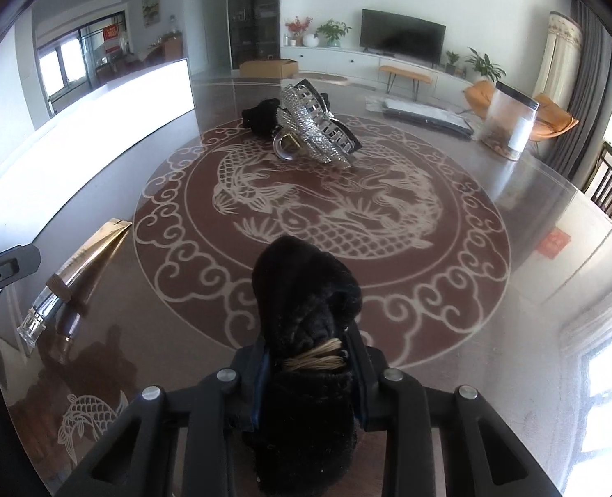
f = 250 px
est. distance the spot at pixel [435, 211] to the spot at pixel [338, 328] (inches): 6
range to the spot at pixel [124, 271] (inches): 6
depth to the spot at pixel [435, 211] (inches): 8
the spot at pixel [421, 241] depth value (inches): 7
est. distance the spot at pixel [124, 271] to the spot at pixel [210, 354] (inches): 4
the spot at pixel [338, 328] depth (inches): 4
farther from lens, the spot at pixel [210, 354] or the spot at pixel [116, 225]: spot at pixel [116, 225]
